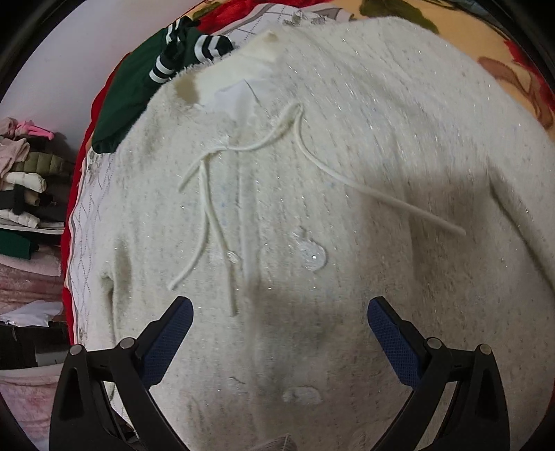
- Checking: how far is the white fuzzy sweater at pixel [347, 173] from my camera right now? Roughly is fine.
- It's roughly 6 inches from the lens.
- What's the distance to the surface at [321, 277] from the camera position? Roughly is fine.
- Estimated at 6 inches.
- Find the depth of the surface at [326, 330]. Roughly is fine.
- Roughly 5 inches.
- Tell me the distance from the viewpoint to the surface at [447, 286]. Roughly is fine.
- Estimated at 4 inches.
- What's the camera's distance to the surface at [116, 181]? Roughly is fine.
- It's roughly 11 inches from the lens.
